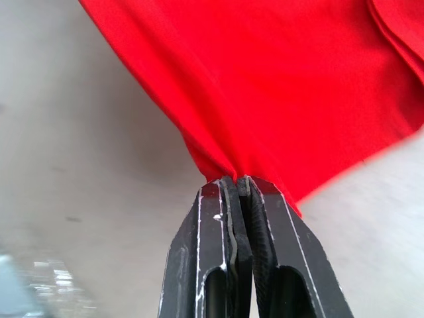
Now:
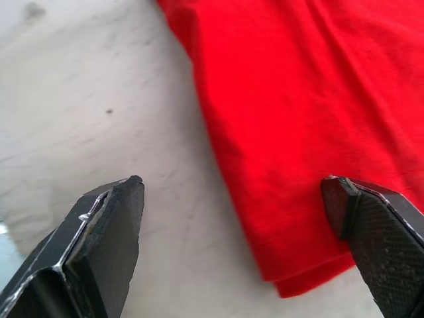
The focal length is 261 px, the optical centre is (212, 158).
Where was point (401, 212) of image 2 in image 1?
on the gripper
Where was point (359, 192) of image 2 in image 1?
on the gripper
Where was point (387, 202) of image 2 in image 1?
on the gripper
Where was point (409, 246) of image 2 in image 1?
on the gripper
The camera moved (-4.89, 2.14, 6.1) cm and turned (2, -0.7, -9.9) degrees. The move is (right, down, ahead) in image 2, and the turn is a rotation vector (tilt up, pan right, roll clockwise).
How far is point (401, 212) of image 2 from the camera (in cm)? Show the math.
Same point in image 1: it moves with the camera, so can't triangulate
Estimated depth ~ 6.6 cm
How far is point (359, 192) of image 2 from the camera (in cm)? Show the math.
Same point in image 1: it moves with the camera, so can't triangulate
Estimated depth ~ 7.9 cm
